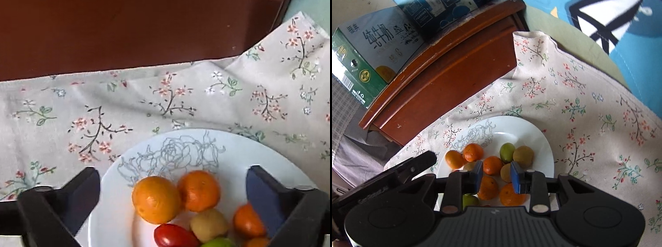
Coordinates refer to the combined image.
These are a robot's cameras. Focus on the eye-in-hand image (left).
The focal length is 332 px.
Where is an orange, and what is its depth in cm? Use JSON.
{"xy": [156, 200], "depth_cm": 20.7}
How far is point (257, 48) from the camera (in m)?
0.38
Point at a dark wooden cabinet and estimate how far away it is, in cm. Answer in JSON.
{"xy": [68, 0], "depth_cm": 25.4}
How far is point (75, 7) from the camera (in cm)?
26.2
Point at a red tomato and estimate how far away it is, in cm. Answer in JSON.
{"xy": [176, 236], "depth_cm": 20.1}
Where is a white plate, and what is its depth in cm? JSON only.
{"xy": [218, 155], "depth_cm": 28.4}
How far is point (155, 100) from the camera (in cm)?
32.8
